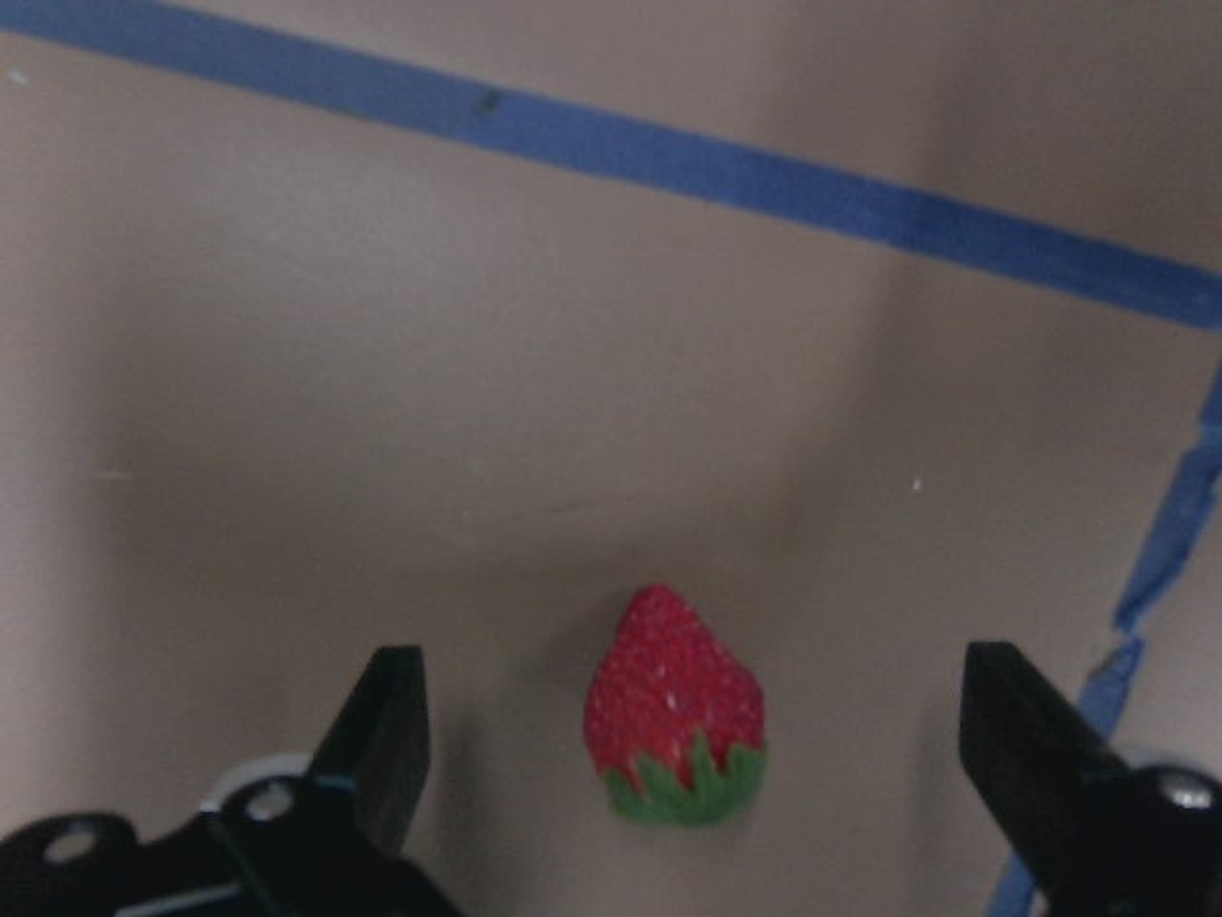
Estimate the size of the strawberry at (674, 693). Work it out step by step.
Physical span ~ 3.9 cm
Edge pixels: (674, 591), (674, 822)
Apparent span = 822 - 591 = 231 px
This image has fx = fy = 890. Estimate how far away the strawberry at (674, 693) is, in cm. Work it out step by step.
Distance = focal length * physical span / apparent span = 890 * 3.9 / 231 = 15.0 cm
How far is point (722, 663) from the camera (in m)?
0.153
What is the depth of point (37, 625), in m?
0.163
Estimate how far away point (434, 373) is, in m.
0.153
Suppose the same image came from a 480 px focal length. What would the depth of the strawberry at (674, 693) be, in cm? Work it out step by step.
Distance = focal length * physical span / apparent span = 480 * 3.9 / 231 = 8.1 cm
